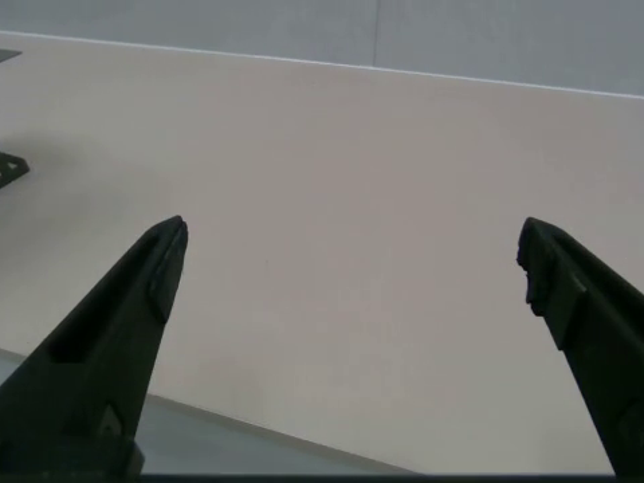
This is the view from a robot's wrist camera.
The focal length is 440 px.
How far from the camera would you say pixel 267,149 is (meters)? Roughly 0.539 m.
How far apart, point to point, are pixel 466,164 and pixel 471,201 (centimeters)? Roughly 7.3 cm.
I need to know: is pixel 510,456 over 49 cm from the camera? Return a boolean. False
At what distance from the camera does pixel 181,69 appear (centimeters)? Roughly 69.8 cm.
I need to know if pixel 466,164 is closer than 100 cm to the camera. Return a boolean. True
